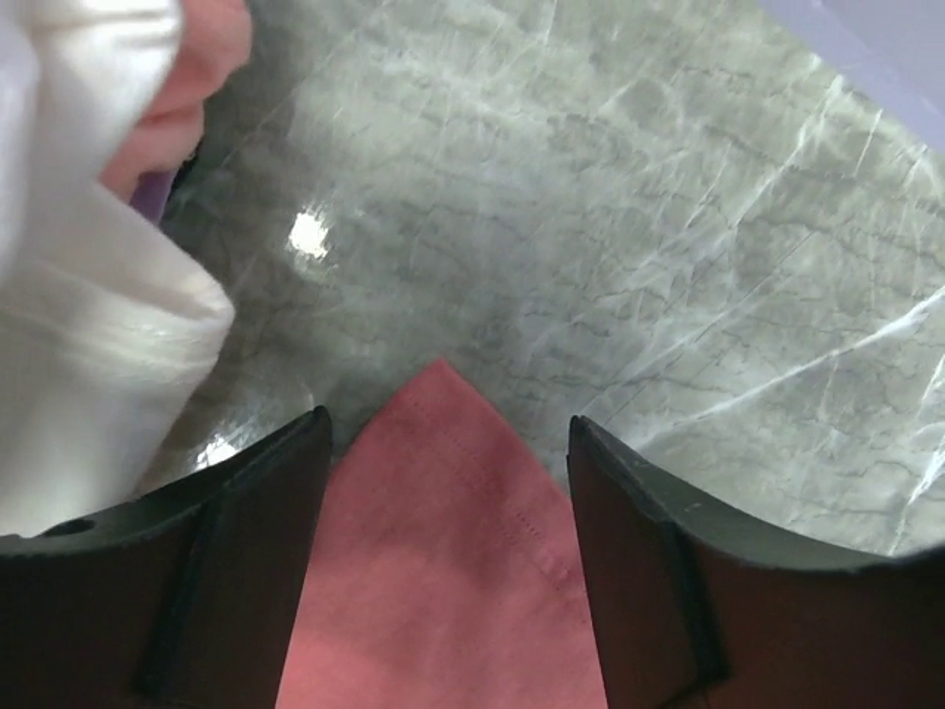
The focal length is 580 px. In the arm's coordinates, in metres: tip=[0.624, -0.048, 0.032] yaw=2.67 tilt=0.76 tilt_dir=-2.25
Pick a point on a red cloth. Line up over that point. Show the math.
Red cloth: pixel (445, 598)
Where the gripper would land: (441, 417)
Gap right in the picture ≈ 0.000 m
Gap up in the picture ≈ -0.056 m
Picture right, in the arm's axes = (cos(yaw), sin(yaw)) = (cos(2.67), sin(2.67)) = (-0.891, 0.454)
Picture up, in the arm's axes = (-sin(yaw), cos(yaw)) = (-0.454, -0.891)
Move = gap right * picture right + gap up * picture up = 0.000 * (-0.891, 0.454) + (-0.056) * (-0.454, -0.891) = (0.025, 0.050) m
Goal = tip + move = (0.624, -0.048) + (0.025, 0.050) = (0.649, 0.002) m
Distance to move = sqrt(0.025^2 + 0.050^2) = 0.056 m
Already lined up (within 0.02 m)? 0.056 >= 0.02, so no
